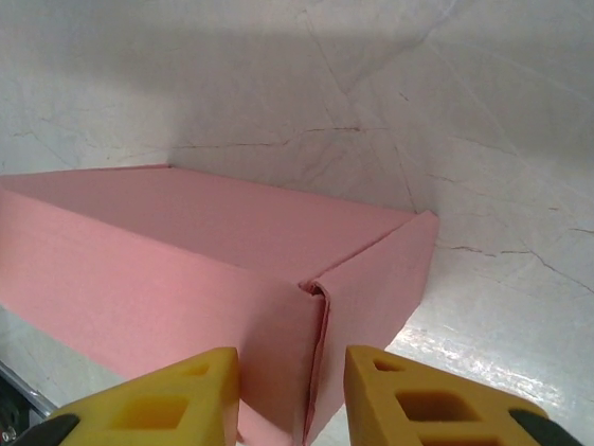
### Give me the direct distance from the spot at (x=69, y=220) to the spot at (x=445, y=202). Give it in centimeters. A rough figure will do.
Roughly 13 cm.

### Pick the farther one: the spot at (x=445, y=202) or the spot at (x=32, y=301).
The spot at (x=445, y=202).

### I'd like the distance from the camera to the spot at (x=499, y=54). Give it in centimeters. A rough figure will do.
Estimated at 15 cm.

### depth from camera for the spot at (x=155, y=326)
Give it in centimeters. A rough figure will do.
The camera is 11 cm from the spot at (x=155, y=326).

### the spot at (x=511, y=191) vs the spot at (x=69, y=220), which is further away
The more distant is the spot at (x=511, y=191).

### How far is the spot at (x=155, y=326) located from the spot at (x=511, y=191), in centimeters? A rough figure will do.
roughly 13 cm

### How far from the camera would you say the spot at (x=510, y=142) is, in centimeters? A rough figure will do.
15 cm, roughly.

### how far away is the spot at (x=510, y=142) from the spot at (x=32, y=301)
Give it in centimeters. A rough figure will do.
Straight line: 17 cm.

